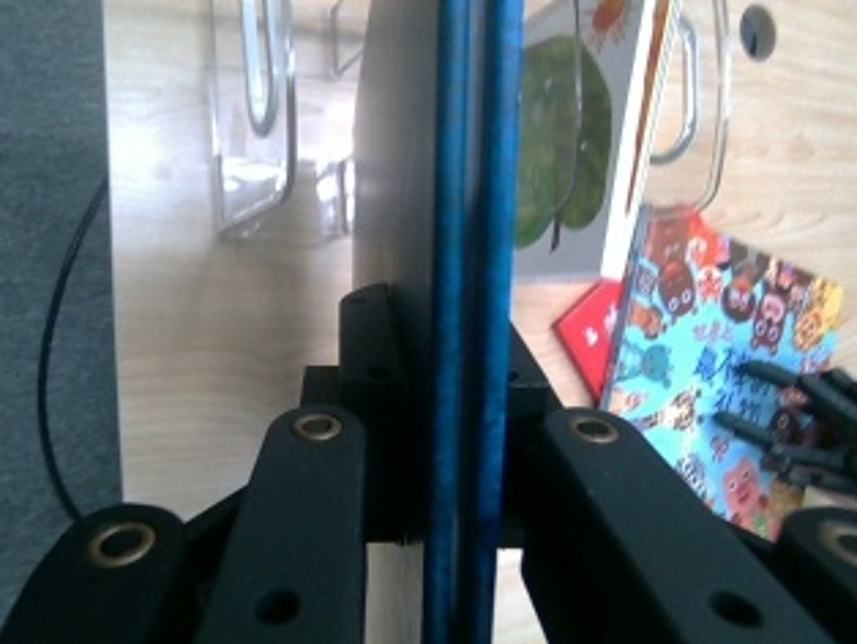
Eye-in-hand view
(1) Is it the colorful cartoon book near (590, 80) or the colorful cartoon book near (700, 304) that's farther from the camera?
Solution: The colorful cartoon book near (700, 304)
